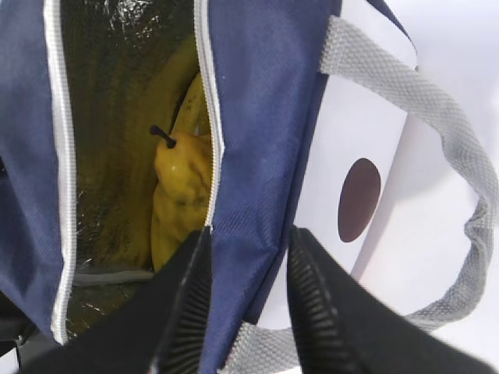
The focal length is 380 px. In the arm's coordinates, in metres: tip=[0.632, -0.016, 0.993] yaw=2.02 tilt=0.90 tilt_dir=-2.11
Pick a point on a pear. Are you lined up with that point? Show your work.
Pear: at (183, 183)
Where the gripper would land, going straight down: (392, 269)
Offset right in the image ≈ -0.075 m
Offset up in the image ≈ 0.044 m
Image right, in the arm's axes = (cos(yaw), sin(yaw)) = (cos(2.02), sin(2.02)) = (-0.434, 0.901)
Image up, in the arm's axes = (-sin(yaw), cos(yaw)) = (-0.901, -0.434)
Move = offset right × image right + offset up × image up = -0.075 × (-0.434, 0.901) + 0.044 × (-0.901, -0.434) = (-0.007, -0.087) m
New position = tip + move = (0.632, -0.016) + (-0.007, -0.087) = (0.625, -0.103) m
Distance to move = √((-0.007)² + (-0.087)²) = 0.087 m
Lined up (within 0.02 m)? 0.087 ≥ 0.02, so no
